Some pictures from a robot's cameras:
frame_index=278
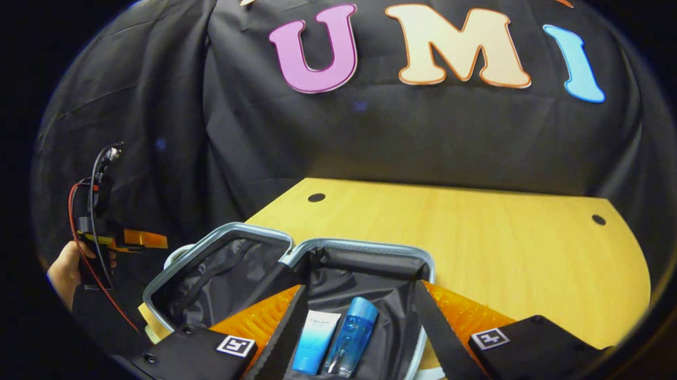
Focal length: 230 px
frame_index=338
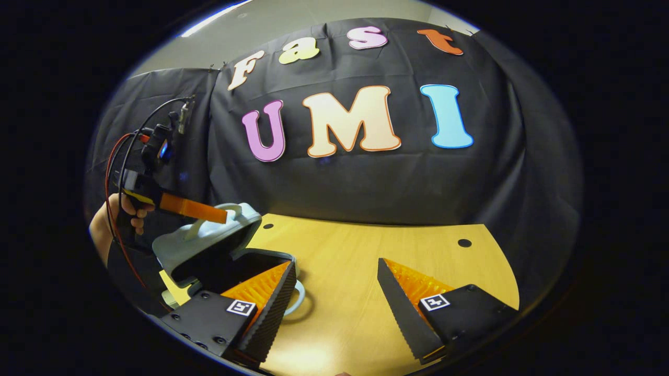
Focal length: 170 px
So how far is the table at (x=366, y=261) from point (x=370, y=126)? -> 55.9 centimetres
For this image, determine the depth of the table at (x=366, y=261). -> 49.2 centimetres
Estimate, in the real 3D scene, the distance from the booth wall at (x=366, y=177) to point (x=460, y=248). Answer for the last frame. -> 49.1 centimetres
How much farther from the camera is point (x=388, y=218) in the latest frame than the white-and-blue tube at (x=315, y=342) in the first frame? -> 46.7 centimetres
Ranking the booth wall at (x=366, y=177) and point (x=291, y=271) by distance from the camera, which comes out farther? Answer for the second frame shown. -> the booth wall at (x=366, y=177)
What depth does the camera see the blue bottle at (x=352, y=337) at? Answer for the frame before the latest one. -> 22.6 centimetres
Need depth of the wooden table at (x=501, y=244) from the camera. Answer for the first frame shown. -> 36.5 centimetres
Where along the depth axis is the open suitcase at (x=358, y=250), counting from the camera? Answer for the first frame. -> 34.6 centimetres
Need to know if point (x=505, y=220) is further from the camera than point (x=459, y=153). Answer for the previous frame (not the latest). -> no
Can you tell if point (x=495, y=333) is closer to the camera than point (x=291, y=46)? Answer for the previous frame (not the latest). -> yes
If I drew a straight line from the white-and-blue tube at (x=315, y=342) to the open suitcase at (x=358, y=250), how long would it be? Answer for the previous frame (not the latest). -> 18.1 centimetres
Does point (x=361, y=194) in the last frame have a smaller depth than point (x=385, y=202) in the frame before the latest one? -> no
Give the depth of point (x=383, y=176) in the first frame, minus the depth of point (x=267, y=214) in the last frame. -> -23.3 centimetres
